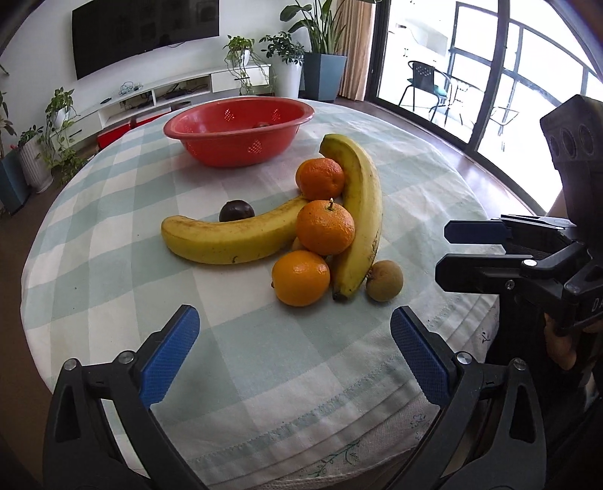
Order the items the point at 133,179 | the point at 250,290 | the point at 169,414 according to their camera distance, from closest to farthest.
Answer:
the point at 169,414 → the point at 250,290 → the point at 133,179

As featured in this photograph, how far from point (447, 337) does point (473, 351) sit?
3.2cm

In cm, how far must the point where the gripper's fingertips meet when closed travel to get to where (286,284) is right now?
1.1

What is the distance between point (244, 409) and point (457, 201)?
1.048 feet

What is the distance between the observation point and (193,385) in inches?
4.30

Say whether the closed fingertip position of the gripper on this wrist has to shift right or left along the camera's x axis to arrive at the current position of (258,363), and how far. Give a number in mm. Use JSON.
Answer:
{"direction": "left", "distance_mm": 21}

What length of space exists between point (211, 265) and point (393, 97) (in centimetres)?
305.5

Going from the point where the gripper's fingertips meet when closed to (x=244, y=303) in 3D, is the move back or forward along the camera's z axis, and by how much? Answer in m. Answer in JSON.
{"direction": "forward", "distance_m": 0.021}

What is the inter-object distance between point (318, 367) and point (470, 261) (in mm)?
101

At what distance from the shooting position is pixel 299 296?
13.5 cm

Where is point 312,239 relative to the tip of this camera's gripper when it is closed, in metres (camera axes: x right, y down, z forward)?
(0.012, -0.036, 0.009)

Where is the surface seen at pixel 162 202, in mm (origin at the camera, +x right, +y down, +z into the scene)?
(-142, -42, 222)

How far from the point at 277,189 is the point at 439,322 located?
19.7 cm

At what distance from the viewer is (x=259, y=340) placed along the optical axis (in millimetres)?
134

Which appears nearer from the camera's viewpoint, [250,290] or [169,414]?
[169,414]

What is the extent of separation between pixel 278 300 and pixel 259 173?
0.162 meters

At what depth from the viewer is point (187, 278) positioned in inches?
6.38

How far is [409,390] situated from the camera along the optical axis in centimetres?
10.6

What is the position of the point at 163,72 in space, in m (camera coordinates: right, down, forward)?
(-1.177, -1.522, 1.440)

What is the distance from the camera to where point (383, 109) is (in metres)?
2.156

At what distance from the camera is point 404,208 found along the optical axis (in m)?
0.231

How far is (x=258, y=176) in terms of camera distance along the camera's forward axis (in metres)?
0.255

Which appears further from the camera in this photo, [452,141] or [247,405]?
[452,141]

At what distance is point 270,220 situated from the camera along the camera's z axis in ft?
0.557

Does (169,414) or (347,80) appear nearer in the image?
(169,414)

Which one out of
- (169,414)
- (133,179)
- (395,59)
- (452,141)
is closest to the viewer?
(169,414)

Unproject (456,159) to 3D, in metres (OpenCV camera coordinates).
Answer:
(1.374, -0.688, 1.520)
